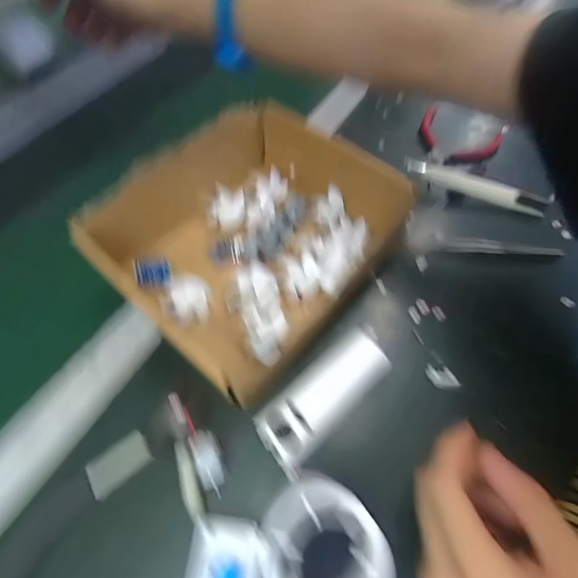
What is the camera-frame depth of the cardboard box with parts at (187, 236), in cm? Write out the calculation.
Opposite edges: (369, 152), (176, 348)
Physical size across the view ≈ 23.3 cm
Size in pixels = √((369 − 176)² + (348 − 152)²) = 275 px
Focal length ≈ 350 px
Depth = focal length × physical size / size in pixels = 350 × 23.3 / 275 = 29.7 cm
